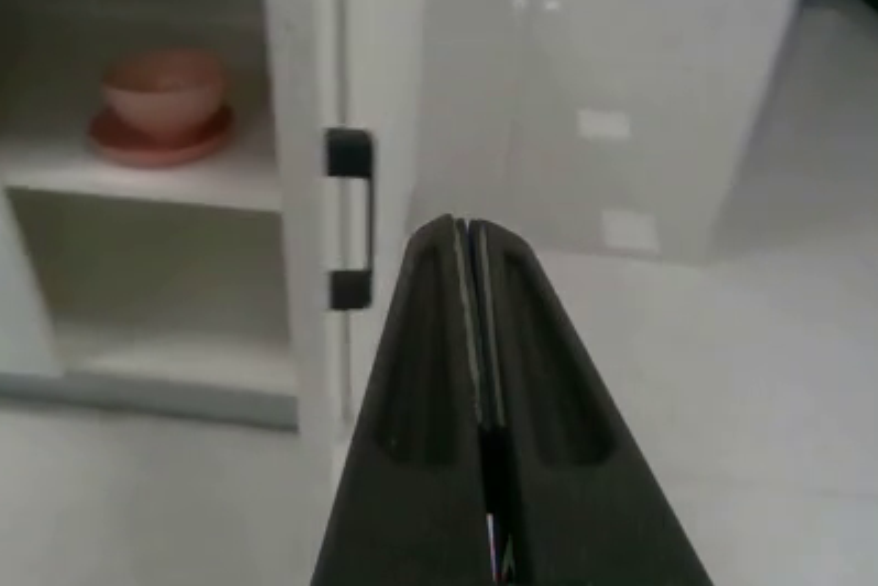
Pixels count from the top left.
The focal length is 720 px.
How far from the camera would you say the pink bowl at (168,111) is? Approximately 0.800 m
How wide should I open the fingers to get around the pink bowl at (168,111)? Approximately 0.128 m
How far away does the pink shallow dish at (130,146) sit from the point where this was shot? Approximately 0.801 m
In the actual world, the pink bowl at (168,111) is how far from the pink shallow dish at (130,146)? Approximately 0.058 m
